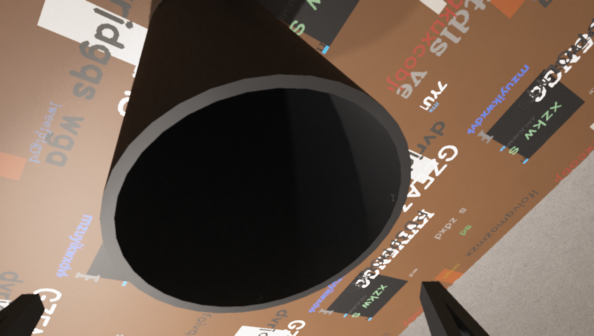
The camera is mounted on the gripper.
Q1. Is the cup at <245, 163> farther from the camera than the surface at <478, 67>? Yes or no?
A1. No.

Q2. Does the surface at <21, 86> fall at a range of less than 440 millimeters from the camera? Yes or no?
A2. Yes.

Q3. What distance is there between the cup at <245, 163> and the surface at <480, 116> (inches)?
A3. 6.7 inches.

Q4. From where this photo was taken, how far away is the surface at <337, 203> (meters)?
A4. 0.147 meters.

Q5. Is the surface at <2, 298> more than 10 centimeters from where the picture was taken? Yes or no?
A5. Yes.

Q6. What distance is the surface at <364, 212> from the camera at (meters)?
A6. 0.136 meters.

